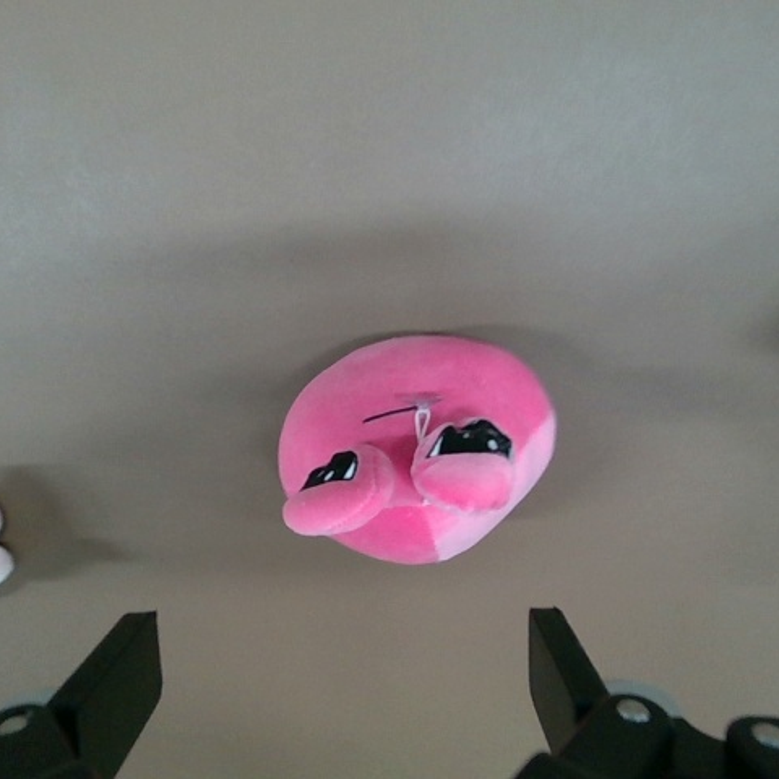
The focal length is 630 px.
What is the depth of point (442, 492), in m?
0.306
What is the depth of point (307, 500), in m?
0.315
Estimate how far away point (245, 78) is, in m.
0.442
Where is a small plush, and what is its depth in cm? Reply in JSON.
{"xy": [417, 438], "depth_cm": 35.0}
